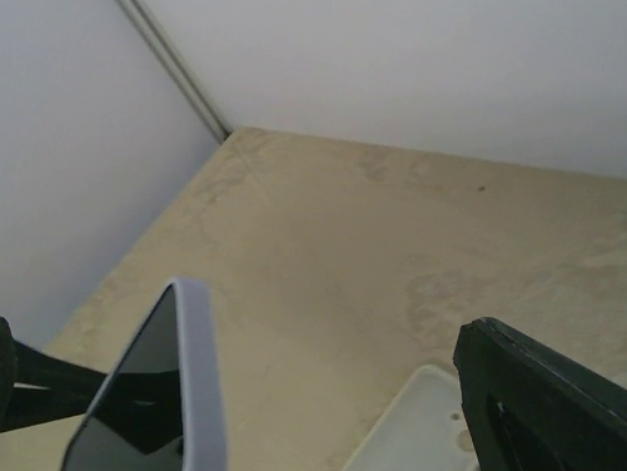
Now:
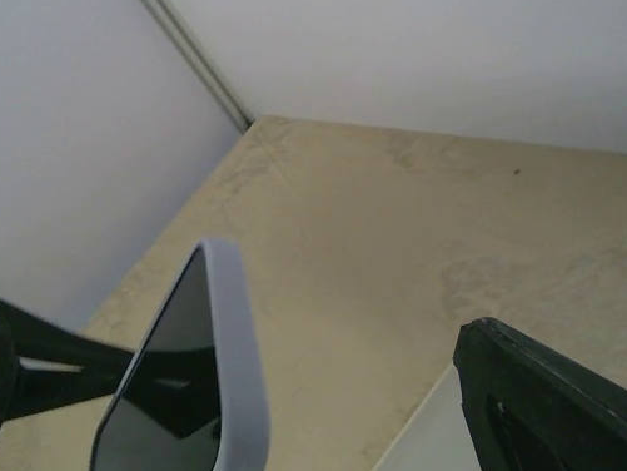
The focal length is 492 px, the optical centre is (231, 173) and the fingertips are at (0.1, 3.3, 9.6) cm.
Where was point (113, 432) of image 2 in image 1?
[83, 448]
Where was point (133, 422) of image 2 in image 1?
[102, 439]
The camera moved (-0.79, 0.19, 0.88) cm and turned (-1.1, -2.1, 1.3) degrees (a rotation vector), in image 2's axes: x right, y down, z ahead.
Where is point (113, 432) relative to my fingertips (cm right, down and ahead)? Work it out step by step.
Same point in image 1: (83, 448)
Lens distortion: small
With the camera's turn undone = (83, 448) rotated by (1.1, 2.1, -1.3) degrees = (110, 436)
Parallax in y = 436 - 432 = 4 px, too small to triangulate
Depth by eye ≈ 19.9 cm
Right of the camera = (x - centre x) * depth / focal length = (113 - 231) * 19.9 / 492 = -4.8 cm
Down from the camera = (y - centre y) * depth / focal length = (432 - 173) * 19.9 / 492 = 10.5 cm
Offset = (right, down, depth) - fingertips = (-4.8, 10.5, 19.9) - (0.1, 3.3, 9.6) = (-4.9, 7.2, 10.3) cm
Would the fingertips close on that exact spot? no
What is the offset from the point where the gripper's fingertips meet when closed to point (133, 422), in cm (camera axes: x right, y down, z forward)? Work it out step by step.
Same point in image 1: (102, 439)
Lens distortion: small
With the camera's turn undone = (102, 439) rotated by (1.1, 2.1, -1.3) degrees = (128, 427)
Parallax in x = 128 - 133 = -5 px, too small to triangulate
Depth by eye ≈ 17.6 cm
Right of the camera = (x - centre x) * depth / focal length = (133 - 231) * 17.6 / 492 = -3.5 cm
Down from the camera = (y - centre y) * depth / focal length = (422 - 173) * 17.6 / 492 = 8.9 cm
Offset = (right, down, depth) - fingertips = (-3.5, 8.9, 17.6) - (0.1, 3.3, 9.6) = (-3.6, 5.6, 8.0) cm
Would the fingertips close on that exact spot? no
